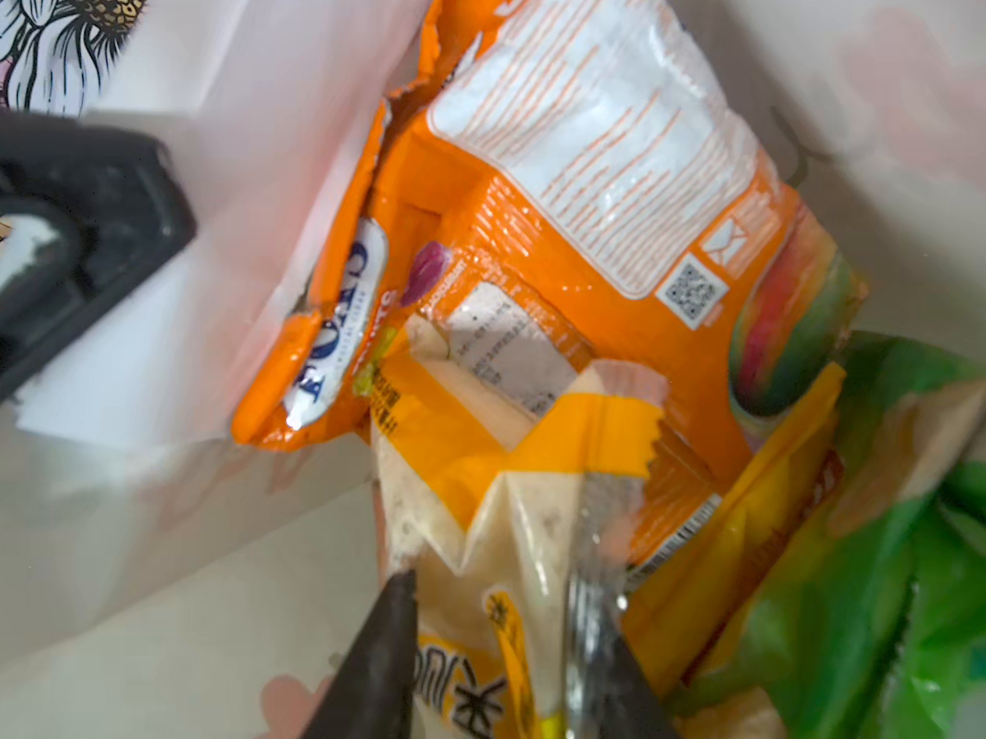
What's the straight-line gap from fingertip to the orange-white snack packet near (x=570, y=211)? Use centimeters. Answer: 7.1
